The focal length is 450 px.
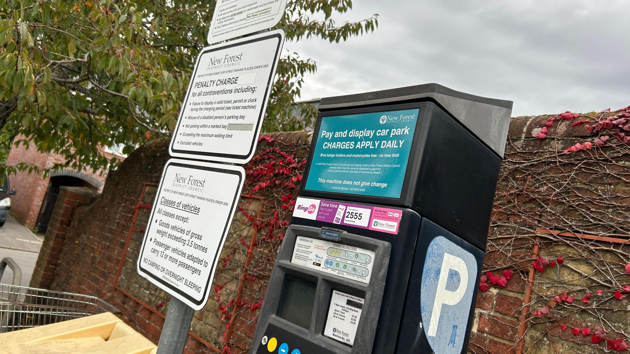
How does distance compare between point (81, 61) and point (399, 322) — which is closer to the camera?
point (399, 322)

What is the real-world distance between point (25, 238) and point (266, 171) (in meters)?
13.5

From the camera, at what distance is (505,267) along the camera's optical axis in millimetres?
2527

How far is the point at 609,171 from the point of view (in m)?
2.36

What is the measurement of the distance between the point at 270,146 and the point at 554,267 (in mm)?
2686

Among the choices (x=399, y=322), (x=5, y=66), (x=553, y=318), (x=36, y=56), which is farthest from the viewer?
(x=36, y=56)

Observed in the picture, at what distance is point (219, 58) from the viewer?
1.71 metres

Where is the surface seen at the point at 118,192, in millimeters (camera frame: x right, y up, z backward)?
(-2844, -226, -6516)

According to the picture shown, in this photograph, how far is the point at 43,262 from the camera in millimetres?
7582

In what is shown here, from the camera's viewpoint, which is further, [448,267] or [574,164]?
[574,164]

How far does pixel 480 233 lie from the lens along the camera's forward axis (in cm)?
187

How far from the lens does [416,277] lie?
1521 millimetres

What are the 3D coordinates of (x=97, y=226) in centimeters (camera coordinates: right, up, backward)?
(-320, -73, -664)

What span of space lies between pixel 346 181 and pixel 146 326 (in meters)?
4.12

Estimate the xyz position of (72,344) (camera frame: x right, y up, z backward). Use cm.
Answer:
(-137, -95, -254)

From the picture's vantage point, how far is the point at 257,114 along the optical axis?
1.43 meters

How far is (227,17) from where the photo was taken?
1.82 metres

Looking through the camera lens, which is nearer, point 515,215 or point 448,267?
point 448,267

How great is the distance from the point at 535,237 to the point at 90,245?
20.3 ft

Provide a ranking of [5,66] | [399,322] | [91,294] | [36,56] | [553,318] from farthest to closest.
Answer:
[91,294], [36,56], [5,66], [553,318], [399,322]

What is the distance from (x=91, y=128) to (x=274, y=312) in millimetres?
5429

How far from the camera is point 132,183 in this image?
20.5ft

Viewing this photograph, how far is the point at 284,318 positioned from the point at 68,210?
7187 mm
